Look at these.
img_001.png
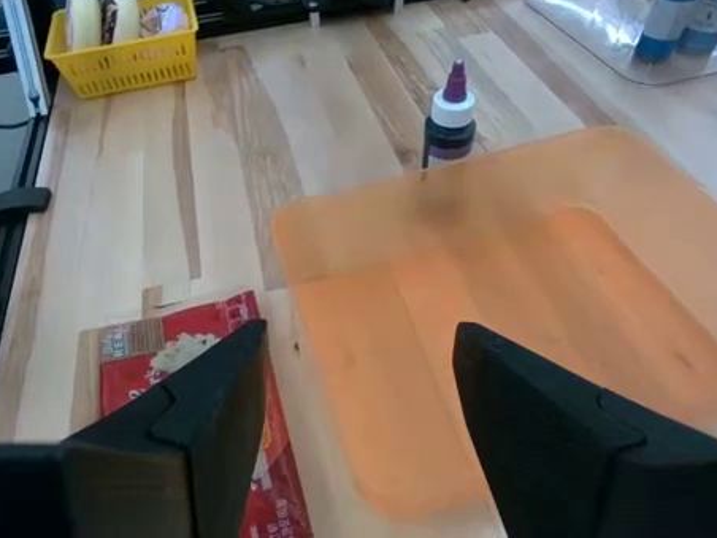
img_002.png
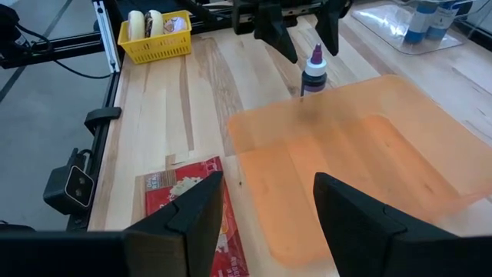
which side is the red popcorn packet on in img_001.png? left
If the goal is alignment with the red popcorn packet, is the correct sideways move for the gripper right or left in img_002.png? left
